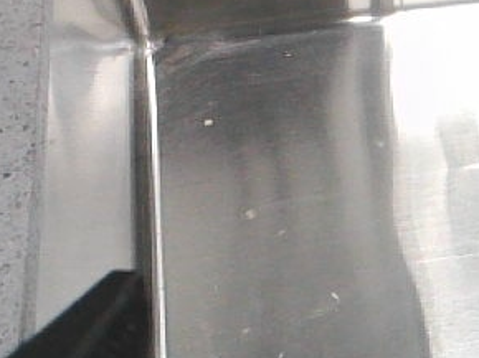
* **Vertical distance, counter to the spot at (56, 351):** 15.3 centimetres
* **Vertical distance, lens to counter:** 24.3 centimetres
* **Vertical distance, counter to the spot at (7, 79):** 0.0 centimetres
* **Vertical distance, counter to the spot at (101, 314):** 14.8 centimetres
